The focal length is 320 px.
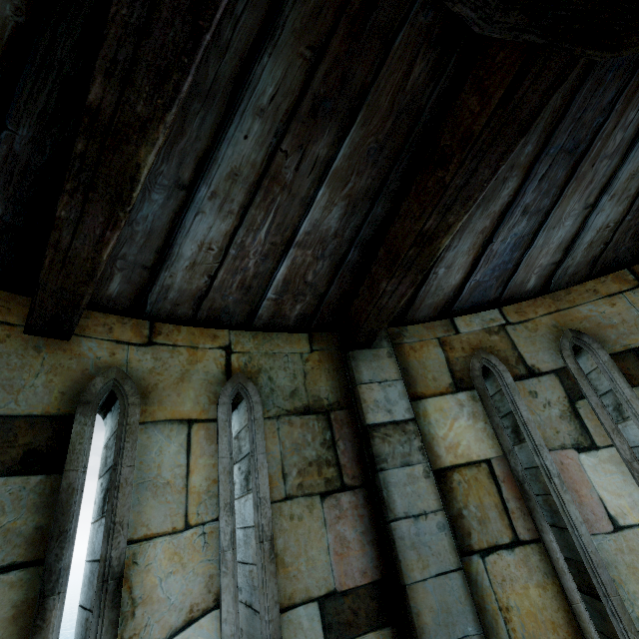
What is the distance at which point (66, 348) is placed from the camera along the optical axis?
216 cm

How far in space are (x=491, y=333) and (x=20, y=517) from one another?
3.96 meters

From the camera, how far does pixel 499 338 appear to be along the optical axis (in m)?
3.42

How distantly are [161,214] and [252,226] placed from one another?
501 millimetres

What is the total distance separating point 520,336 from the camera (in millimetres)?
3395

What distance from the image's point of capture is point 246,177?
1669 millimetres

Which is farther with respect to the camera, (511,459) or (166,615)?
(511,459)

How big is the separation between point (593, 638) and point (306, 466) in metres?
2.33

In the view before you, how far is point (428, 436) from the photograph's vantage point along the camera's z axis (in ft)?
9.75

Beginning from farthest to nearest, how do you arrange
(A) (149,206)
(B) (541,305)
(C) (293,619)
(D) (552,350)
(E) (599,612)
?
(B) (541,305) → (D) (552,350) → (E) (599,612) → (C) (293,619) → (A) (149,206)

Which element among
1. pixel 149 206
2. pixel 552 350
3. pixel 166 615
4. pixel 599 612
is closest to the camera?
pixel 149 206

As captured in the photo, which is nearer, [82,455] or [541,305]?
[82,455]

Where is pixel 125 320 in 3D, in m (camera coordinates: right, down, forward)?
(-1.53, 0.01, 2.51)

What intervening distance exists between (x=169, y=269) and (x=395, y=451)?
2299 millimetres

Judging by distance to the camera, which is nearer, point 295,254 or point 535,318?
point 295,254

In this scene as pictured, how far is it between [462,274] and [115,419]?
300 cm

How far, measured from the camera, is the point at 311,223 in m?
2.02

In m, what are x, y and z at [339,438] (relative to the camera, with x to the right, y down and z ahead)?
(0.18, 1.05, 2.82)

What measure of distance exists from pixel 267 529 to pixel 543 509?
2.50 metres

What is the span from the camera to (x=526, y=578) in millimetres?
2467

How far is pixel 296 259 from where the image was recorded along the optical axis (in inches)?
90.0

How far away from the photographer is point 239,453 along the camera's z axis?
9.11 ft

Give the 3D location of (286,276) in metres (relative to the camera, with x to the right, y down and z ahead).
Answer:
(-0.25, -0.33, 2.43)
